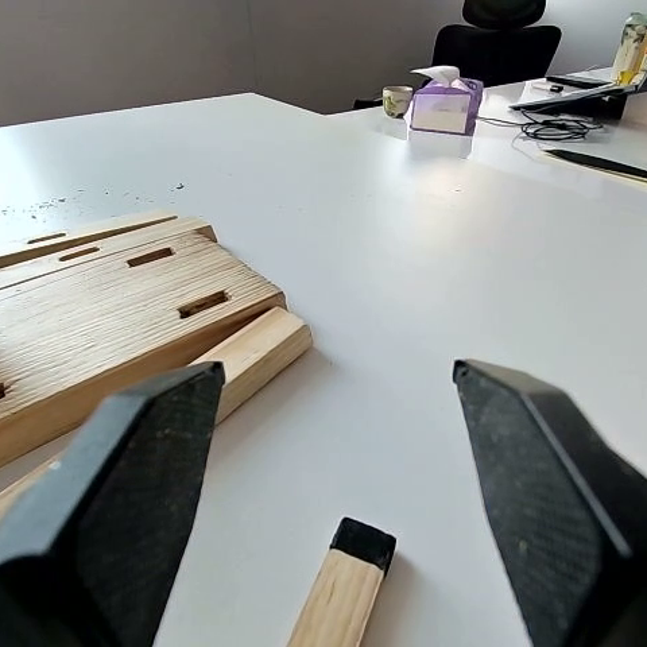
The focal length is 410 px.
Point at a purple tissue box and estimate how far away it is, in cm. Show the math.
Location: (444, 108)
Opposite edges: (413, 102), (479, 107)
Apparent span = sqrt((479 - 413)^2 + (107 - 102)^2) = 66 px
Physical span ≈ 10.9 cm
Distance from the camera = focal length * physical span / apparent span = 410 * 10.9 / 66 = 67.7 cm
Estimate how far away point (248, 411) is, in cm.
22.3
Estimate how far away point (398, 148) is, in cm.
62.6
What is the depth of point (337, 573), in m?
0.151
